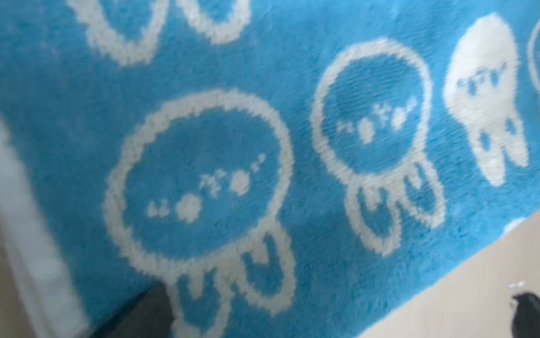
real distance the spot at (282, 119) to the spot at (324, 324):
0.07 metres
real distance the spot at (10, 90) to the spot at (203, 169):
0.04 metres
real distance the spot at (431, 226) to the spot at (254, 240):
0.07 metres
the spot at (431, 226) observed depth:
0.14 metres
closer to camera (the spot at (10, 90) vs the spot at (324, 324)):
the spot at (10, 90)
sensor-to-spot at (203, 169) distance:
0.11 metres
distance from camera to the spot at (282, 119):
0.11 metres
